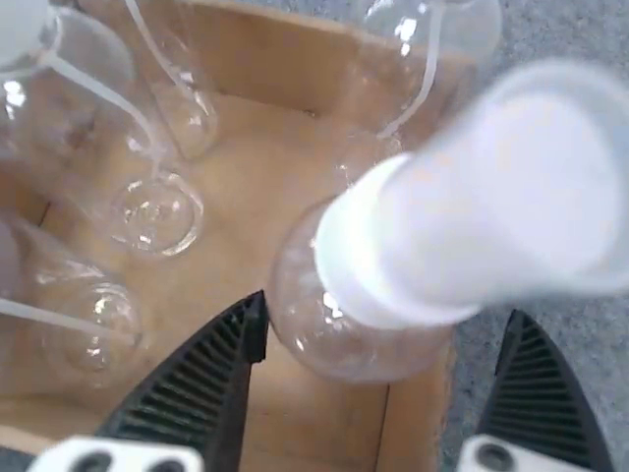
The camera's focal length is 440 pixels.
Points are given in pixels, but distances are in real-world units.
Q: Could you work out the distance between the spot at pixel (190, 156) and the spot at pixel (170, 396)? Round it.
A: It's about 0.17 m.
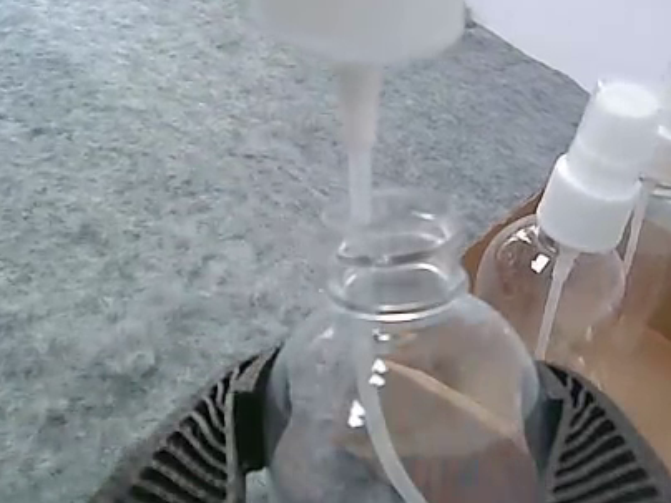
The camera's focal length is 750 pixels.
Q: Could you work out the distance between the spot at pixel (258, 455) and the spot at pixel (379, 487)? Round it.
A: It's about 0.02 m.
